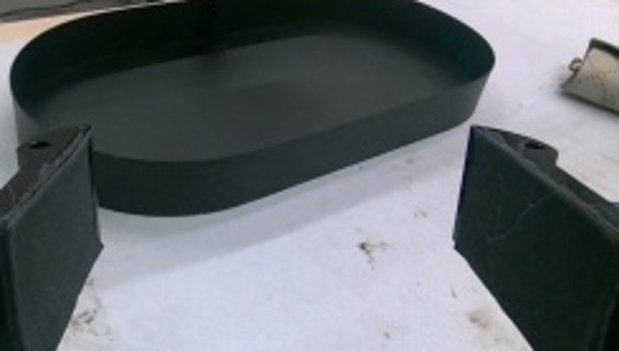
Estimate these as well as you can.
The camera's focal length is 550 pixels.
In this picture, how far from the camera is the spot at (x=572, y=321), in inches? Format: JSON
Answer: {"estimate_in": 3.3}
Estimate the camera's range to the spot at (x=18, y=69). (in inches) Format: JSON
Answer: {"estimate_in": 10.5}
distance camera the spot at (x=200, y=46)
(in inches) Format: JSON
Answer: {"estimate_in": 14.3}
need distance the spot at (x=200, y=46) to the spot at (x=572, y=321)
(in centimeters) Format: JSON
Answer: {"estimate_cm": 31.9}
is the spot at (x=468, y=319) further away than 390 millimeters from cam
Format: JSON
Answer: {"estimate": false}
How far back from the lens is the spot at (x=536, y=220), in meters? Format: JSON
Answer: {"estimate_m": 0.092}
